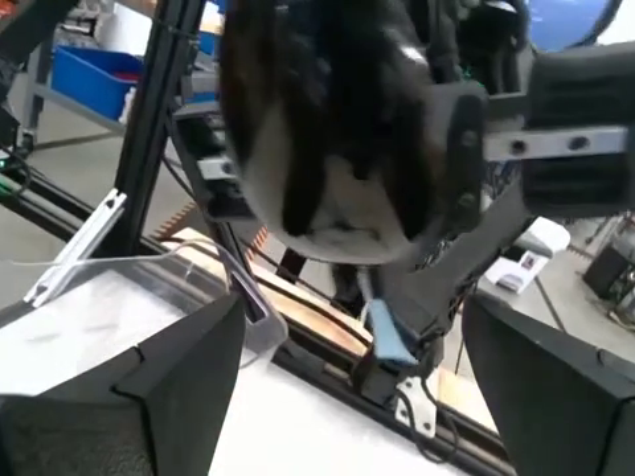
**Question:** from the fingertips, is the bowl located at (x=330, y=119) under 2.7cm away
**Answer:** No.

